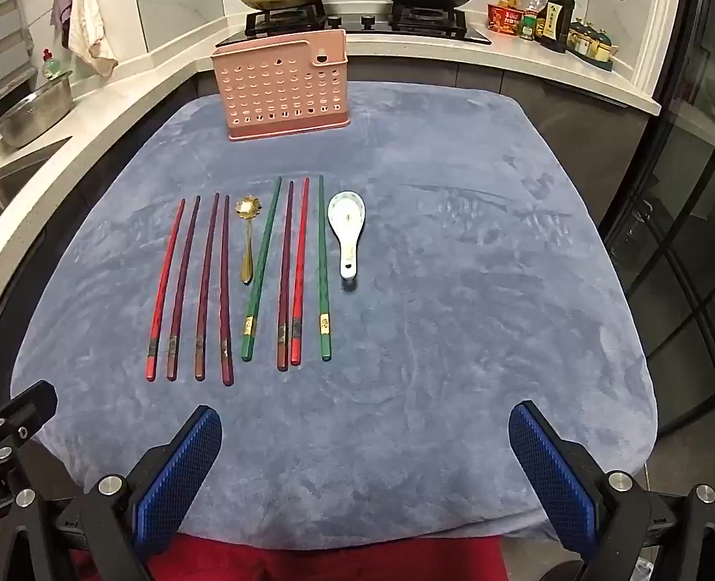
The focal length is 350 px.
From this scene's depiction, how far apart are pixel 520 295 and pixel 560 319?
0.044 m

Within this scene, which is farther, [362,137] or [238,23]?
[238,23]

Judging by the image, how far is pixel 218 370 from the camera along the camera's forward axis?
268 millimetres

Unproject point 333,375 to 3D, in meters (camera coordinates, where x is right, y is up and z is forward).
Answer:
(-0.018, -0.064, 0.264)

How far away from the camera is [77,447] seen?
22.1 cm

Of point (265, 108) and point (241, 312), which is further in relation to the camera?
point (265, 108)

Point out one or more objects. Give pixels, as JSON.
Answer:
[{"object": "stove", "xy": [354, 19]}]

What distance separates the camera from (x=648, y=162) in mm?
814

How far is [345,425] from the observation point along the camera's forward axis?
0.239 meters

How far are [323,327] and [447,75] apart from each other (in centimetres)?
79.1

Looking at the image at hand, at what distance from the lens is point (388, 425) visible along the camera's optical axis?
237mm

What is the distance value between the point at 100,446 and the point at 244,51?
18.89 inches

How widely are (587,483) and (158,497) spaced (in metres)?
0.102

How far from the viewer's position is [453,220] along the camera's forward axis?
1.196ft

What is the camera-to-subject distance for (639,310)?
3.194ft

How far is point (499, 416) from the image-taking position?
235mm

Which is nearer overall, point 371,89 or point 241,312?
point 241,312

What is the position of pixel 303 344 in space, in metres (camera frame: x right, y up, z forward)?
(-0.044, -0.043, 0.280)
